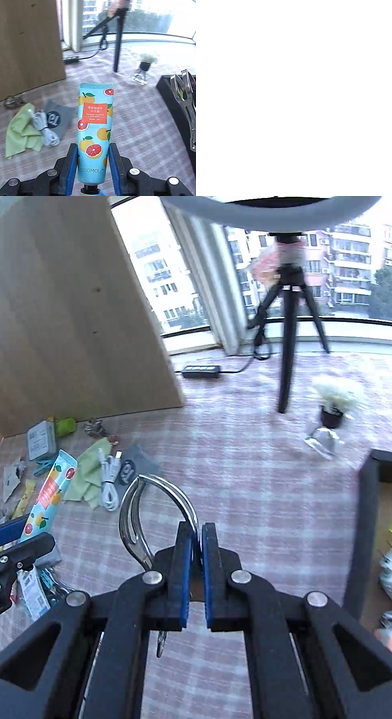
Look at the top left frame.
Input: Estimate the light-blue hand cream tube at x=93, y=130's real width, not how big it looks in the image.
a. 1.1 inches
b. 4.2 inches
c. 1.8 inches
d. 2.7 inches
Output: a
Input: what is distance of the small plant at x=146, y=61 to the camera
a. 2.7 inches
b. 11.8 inches
c. 5.6 inches
d. 1.3 inches
Output: b
Input: From where this photo was taken, how far away is the green cloth at x=21, y=132?
a. 1.2 inches
b. 4.8 inches
c. 2.4 inches
d. 9.6 inches
Output: d
Input: How far away from the viewer does the black tray at x=166, y=89 sit?
a. 6.2 inches
b. 12.3 inches
Output: b
